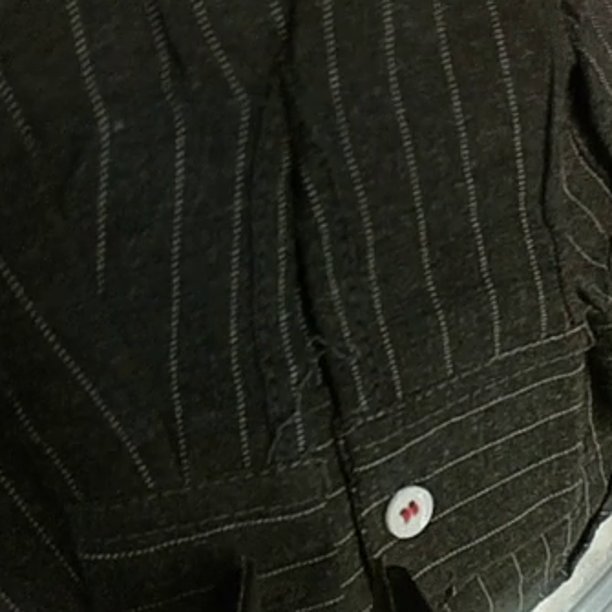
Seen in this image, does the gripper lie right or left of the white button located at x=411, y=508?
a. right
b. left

b. left

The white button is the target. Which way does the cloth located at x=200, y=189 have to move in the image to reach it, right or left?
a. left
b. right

b. right

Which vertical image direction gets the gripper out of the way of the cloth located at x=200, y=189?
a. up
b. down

b. down

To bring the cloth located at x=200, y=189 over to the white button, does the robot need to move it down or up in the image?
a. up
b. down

b. down

